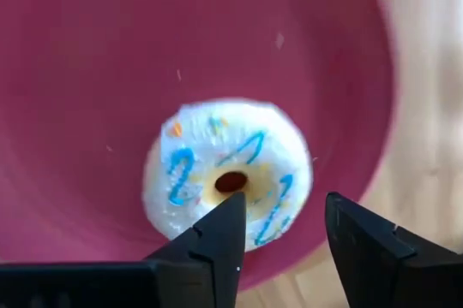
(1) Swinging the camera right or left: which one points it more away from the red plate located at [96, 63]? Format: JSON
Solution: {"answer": "right"}
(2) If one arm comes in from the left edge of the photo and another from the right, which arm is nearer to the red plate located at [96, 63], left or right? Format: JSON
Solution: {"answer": "left"}
